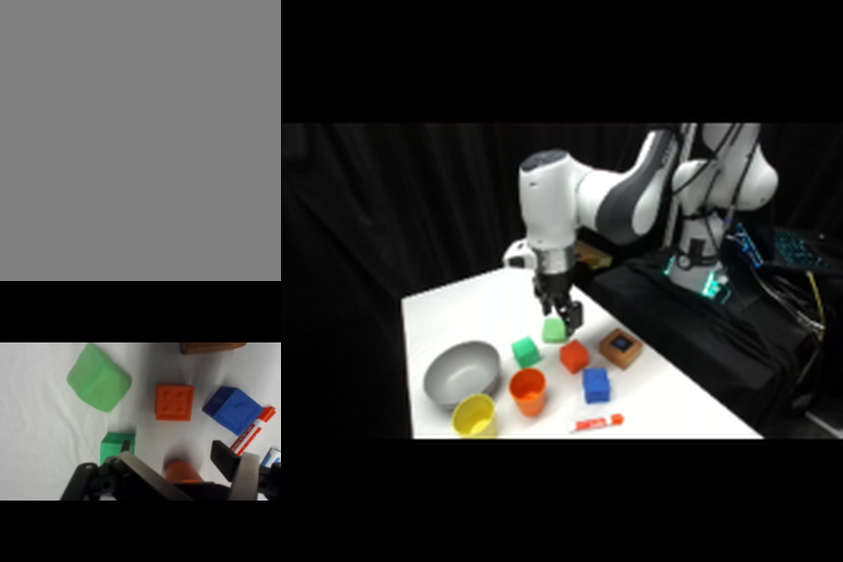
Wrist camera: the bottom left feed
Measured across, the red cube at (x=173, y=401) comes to 6 cm.
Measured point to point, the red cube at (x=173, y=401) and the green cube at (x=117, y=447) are 12 cm apart.
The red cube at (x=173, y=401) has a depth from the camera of 24 cm.
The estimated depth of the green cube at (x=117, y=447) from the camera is 26 cm.
